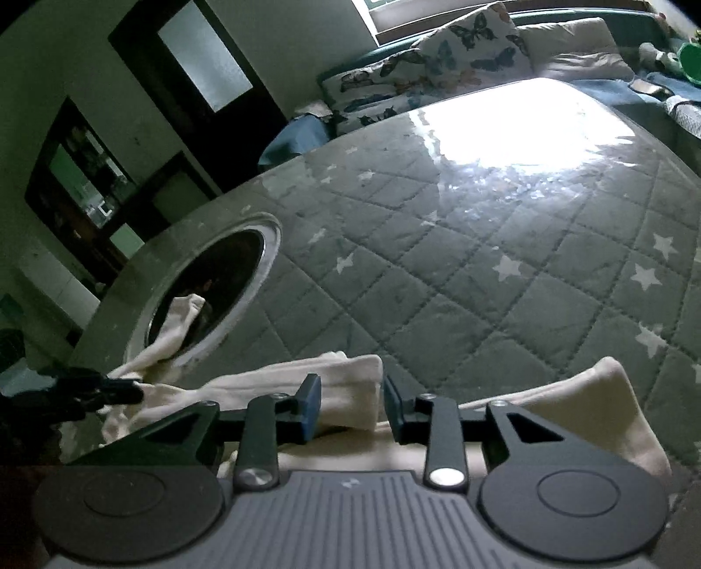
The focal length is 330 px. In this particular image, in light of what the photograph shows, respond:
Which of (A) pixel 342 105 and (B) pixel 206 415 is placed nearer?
(B) pixel 206 415

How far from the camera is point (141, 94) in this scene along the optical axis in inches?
65.57

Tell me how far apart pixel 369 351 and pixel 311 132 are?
1.447 metres

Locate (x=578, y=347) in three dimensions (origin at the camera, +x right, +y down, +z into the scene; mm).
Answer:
(122, 24, 142)

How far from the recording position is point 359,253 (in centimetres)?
28.6

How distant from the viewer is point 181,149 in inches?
80.03

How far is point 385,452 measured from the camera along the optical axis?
5.61 inches

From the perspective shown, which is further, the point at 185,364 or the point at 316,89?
the point at 316,89

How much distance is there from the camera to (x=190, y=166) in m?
2.161

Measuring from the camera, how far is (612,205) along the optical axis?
18.2cm

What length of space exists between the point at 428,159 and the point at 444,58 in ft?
4.643

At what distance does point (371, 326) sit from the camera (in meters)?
0.223

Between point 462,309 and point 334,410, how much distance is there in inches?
4.04

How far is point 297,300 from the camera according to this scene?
0.930 feet

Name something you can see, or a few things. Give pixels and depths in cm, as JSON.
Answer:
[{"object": "garment", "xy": [345, 385], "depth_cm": 15.4}, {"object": "hotplate", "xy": [210, 285], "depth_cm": 39.9}]

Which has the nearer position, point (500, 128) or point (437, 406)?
point (437, 406)

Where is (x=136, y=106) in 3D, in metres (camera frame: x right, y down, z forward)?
(-1.643, -1.505, 1.731)

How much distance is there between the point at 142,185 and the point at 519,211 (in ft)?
8.873
